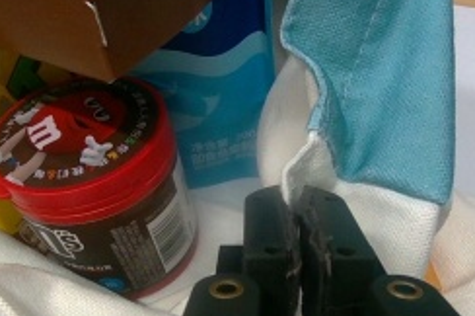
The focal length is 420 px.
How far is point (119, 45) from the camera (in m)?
0.098
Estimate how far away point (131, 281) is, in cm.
16.8
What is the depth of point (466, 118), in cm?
24.8
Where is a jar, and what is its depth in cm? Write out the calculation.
Location: (90, 188)
Edges: (16, 207), (172, 174)
Size in pixels = √((172 - 16)² + (207 - 174)²) = 159 px
Real size ≈ 5.2 cm
Distance = focal length · real size / size in pixels = 420 · 5.2 / 159 = 13.7 cm
